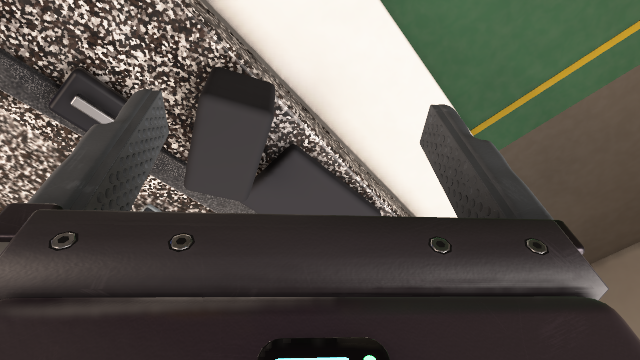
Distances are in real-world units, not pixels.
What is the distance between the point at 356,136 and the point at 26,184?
544 mm

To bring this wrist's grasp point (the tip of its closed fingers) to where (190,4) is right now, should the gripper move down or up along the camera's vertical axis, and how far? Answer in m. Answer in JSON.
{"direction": "up", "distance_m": 0.193}

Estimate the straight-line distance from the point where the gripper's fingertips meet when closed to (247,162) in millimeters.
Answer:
335

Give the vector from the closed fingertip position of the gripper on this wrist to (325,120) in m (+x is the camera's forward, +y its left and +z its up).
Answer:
(0.460, -0.018, 0.072)

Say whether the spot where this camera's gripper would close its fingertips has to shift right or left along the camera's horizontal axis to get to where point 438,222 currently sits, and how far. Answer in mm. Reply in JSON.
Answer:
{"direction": "right", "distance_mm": 34}

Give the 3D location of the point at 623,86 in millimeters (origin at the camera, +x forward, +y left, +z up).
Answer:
(1462, -1187, 366)

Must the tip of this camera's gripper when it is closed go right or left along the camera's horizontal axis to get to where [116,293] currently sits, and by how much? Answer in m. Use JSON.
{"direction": "left", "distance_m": 0.025}

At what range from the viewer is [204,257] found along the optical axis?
0.07m

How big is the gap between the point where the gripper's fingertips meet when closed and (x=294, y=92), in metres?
0.46

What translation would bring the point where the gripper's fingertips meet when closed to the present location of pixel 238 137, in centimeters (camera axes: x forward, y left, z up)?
(30.0, 9.2, 2.6)

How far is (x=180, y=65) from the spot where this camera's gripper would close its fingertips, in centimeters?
40.6

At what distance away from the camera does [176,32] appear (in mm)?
477

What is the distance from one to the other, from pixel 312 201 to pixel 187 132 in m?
0.22

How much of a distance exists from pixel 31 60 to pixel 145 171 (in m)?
0.49

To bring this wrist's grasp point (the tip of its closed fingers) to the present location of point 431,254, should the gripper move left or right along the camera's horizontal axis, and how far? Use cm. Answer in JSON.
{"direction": "right", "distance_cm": 3.1}

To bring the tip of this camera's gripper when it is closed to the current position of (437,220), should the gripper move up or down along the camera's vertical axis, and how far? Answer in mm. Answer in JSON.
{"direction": "down", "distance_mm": 35}

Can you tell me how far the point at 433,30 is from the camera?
1281 mm

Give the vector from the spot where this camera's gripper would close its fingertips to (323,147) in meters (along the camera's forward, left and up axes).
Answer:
(0.436, -0.014, 0.025)

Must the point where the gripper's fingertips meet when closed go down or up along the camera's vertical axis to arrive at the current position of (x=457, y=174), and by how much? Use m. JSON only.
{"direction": "down", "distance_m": 0.025}

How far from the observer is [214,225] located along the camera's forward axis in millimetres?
74
